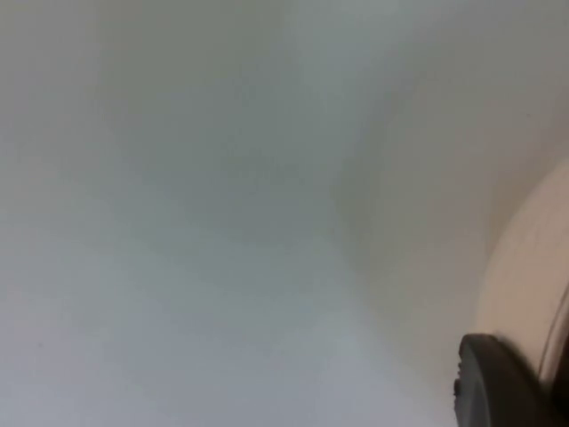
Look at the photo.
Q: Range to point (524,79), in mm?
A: 169
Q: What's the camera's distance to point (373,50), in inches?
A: 6.6
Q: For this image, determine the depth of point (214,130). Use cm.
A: 16.8
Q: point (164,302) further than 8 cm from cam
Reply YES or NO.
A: YES
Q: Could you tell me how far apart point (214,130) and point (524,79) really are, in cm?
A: 9.6
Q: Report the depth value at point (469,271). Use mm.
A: 176
